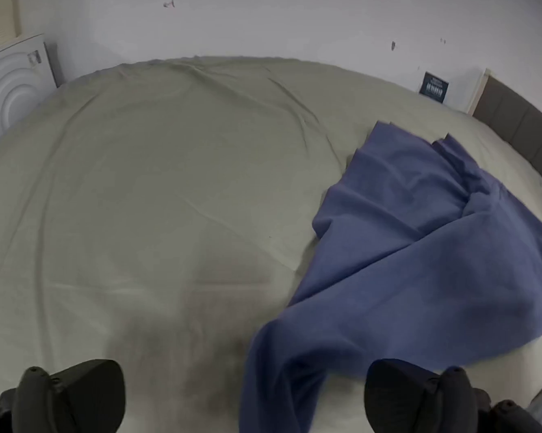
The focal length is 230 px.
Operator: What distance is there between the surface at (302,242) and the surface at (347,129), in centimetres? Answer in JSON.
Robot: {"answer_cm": 23.3}
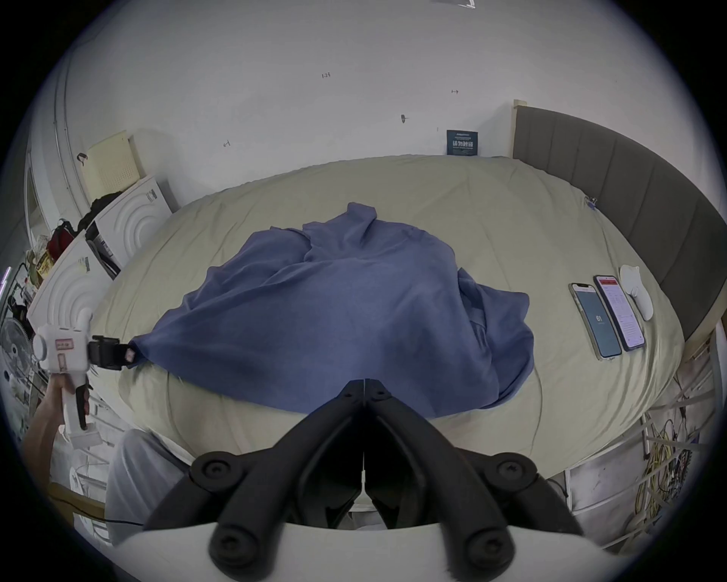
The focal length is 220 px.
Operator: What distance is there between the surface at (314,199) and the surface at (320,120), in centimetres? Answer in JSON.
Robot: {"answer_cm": 66.2}
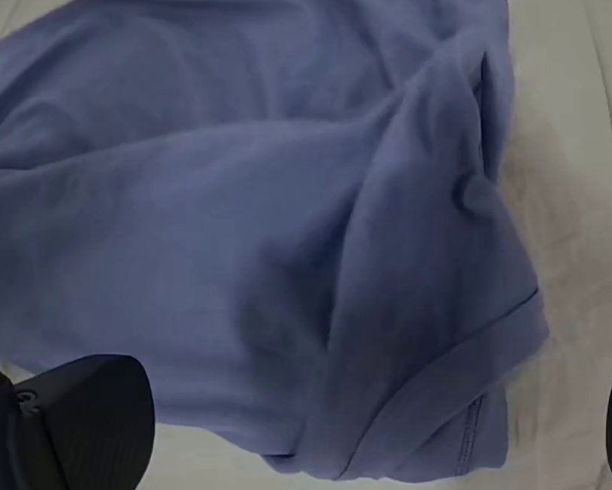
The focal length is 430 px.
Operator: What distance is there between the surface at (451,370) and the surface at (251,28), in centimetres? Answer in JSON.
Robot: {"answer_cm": 23.3}
